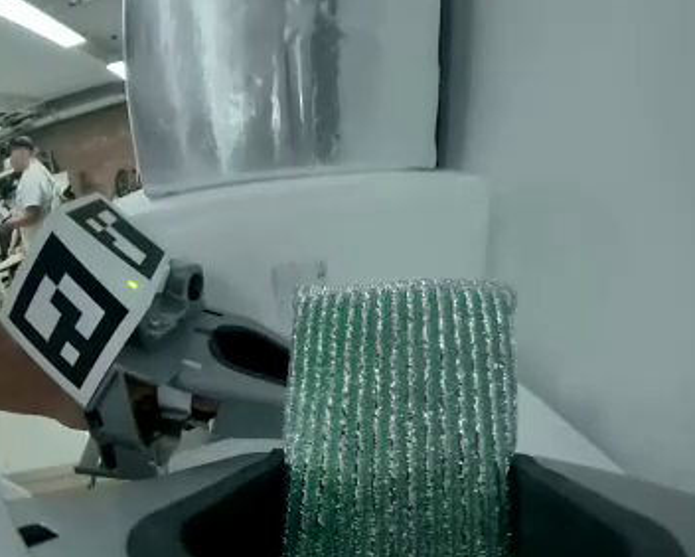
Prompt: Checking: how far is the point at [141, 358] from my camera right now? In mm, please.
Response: 124 millimeters or so.

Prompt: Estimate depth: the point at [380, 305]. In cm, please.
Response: 9.8 centimeters.

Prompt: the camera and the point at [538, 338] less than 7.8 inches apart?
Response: Nope.

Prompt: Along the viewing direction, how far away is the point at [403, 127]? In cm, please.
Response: Depth: 35.1 centimeters.

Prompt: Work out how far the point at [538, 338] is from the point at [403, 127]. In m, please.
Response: About 0.317 meters apart.

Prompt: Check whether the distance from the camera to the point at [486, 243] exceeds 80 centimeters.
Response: Nope.

